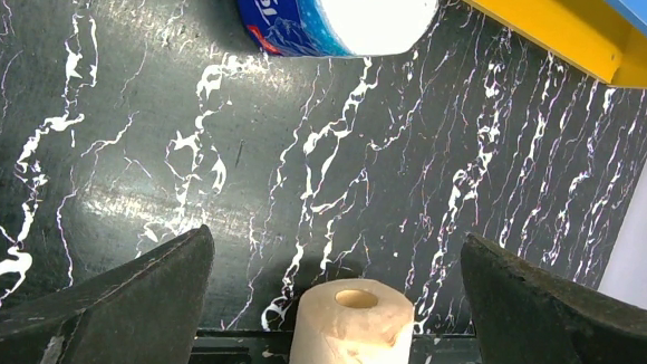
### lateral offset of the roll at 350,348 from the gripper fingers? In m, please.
right by 0.012 metres

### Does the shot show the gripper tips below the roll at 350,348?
no

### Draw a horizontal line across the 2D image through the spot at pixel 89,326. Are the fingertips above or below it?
above

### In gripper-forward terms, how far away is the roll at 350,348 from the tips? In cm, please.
4.7 centimetres

